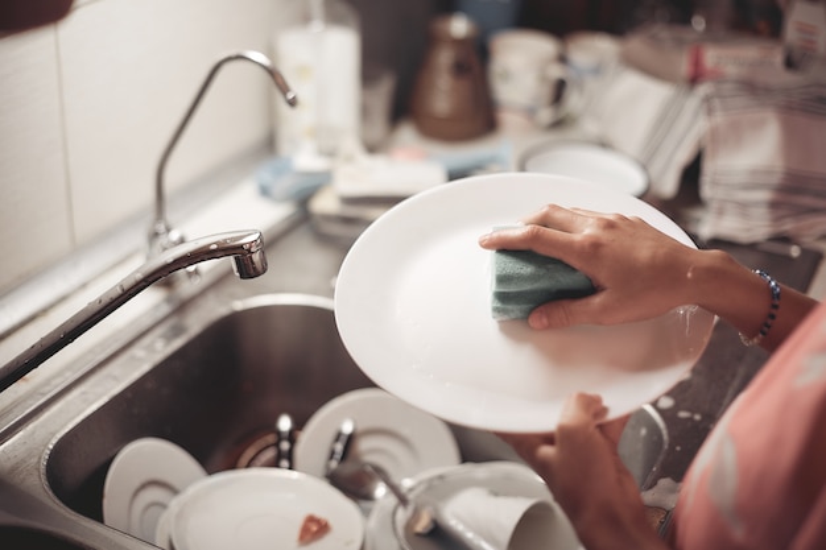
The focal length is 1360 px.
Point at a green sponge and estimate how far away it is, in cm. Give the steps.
Location: (532, 282)
Edge pixels: (492, 286), (589, 278)
Apparent size = √((589 - 492)² + (286 - 278)²) = 97 px
Physical size ≈ 7.7 cm
Depth = focal length × physical size / apparent size = 1360 × 7.7 / 97 = 108.0 cm
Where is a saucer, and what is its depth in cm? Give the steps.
Location: (378, 435)
Edge pixels: (301, 430), (455, 441)
Apparent size = √((455 - 301)² + (441 - 430)²) = 154 px
Physical size ≈ 15.4 cm
Depth = focal length × physical size / apparent size = 1360 × 15.4 / 154 = 136.0 cm
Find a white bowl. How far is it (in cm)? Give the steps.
Location: (589, 165)
Edge pixels: (525, 153), (648, 178)
Apparent size = √((648 - 525)² + (178 - 153)²) = 126 px
Physical size ≈ 14.4 cm
Depth = focal length × physical size / apparent size = 1360 × 14.4 / 126 = 155.4 cm
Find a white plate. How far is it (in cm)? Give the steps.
Location: (457, 329)
Edge pixels: (338, 276), (694, 360)
Apparent size = √((694 - 338)² + (360 - 276)²) = 366 px
Physical size ≈ 29.5 cm
Depth = focal length × physical size / apparent size = 1360 × 29.5 / 366 = 109.6 cm
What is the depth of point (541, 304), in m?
1.088
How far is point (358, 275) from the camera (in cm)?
112.9
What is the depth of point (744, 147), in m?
1.550
